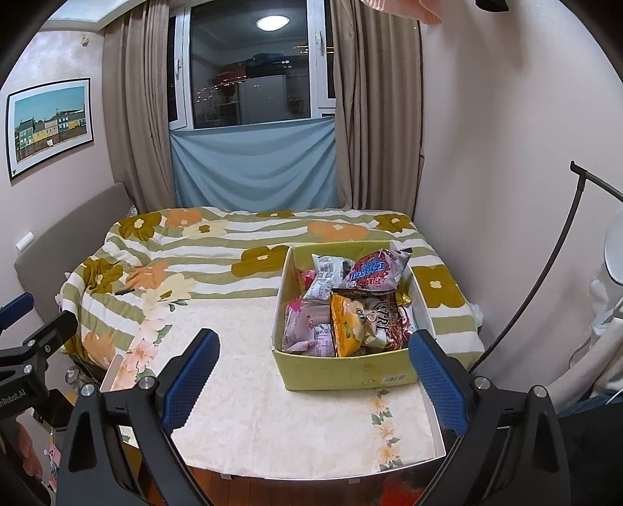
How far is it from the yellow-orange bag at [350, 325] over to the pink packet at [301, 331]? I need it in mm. About 77 millimetres, straight-line.
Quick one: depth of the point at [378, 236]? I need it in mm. 1153 millimetres, roughly.
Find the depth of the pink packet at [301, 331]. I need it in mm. It's roughly 367 millimetres from the lens.
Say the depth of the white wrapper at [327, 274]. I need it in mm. Its depth is about 434 millimetres.
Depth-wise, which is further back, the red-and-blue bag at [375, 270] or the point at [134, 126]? The point at [134, 126] is more distant.
